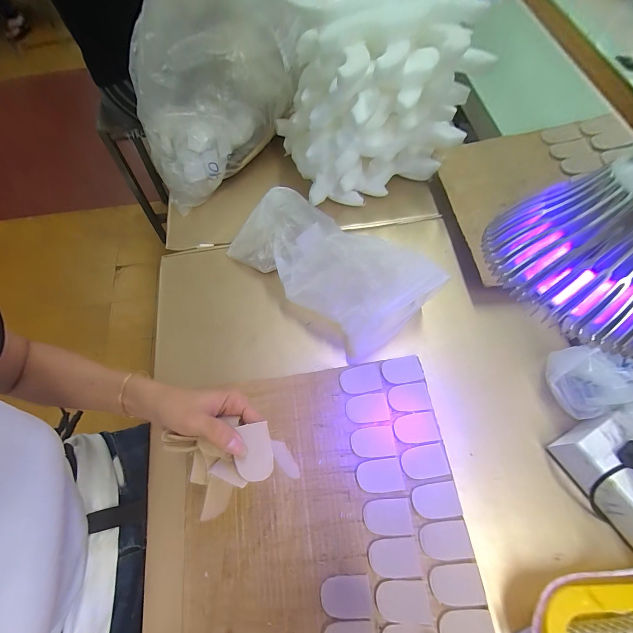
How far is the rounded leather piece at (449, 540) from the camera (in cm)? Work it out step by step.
Edges: (419, 541), (470, 541)
Physical span ≈ 5.0 cm
Apparent span = 470 - 419 = 51 px
Focal length ≈ 300 px
Distance from the camera = focal length · physical span / apparent span = 300 · 5.0 / 51 = 29.4 cm
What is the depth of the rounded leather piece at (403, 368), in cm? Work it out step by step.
Edges: (382, 375), (421, 368)
Physical span ≈ 4.9 cm
Apparent span = √((421 - 382)² + (375 - 368)²) = 40 px
Distance from the camera = focal length · physical span / apparent span = 300 · 4.9 / 40 = 36.8 cm
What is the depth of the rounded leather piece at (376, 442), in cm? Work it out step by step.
Edges: (350, 442), (395, 442)
Physical span ≈ 5.2 cm
Apparent span = 395 - 350 = 45 px
Distance from the camera = focal length · physical span / apparent span = 300 · 5.2 / 45 = 34.7 cm
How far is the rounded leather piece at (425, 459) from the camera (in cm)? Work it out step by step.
Edges: (401, 467), (447, 458)
Physical span ≈ 5.0 cm
Apparent span = √((447 - 401)² + (467 - 458)²) = 47 px
Distance from the camera = focal length · physical span / apparent span = 300 · 5.0 / 47 = 31.9 cm
